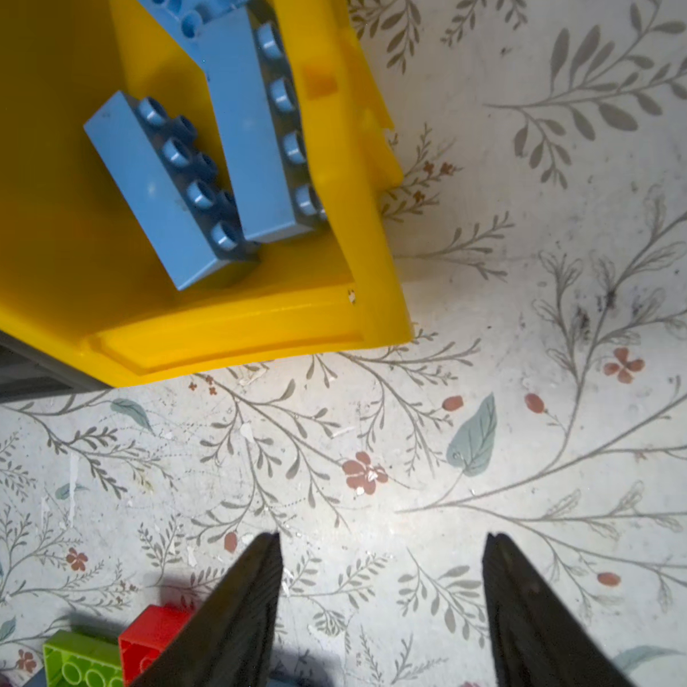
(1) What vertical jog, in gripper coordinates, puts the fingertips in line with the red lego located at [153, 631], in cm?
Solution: Down 11.4 cm.
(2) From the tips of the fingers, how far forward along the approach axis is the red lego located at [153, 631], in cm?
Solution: 4.4 cm.
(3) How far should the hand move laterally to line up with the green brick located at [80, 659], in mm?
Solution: Left 167 mm.
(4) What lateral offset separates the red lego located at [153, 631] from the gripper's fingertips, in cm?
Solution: Left 11.4 cm.
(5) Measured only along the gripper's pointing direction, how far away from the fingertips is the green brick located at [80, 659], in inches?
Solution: 2.0 in.
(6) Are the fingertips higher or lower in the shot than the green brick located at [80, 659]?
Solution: Higher.
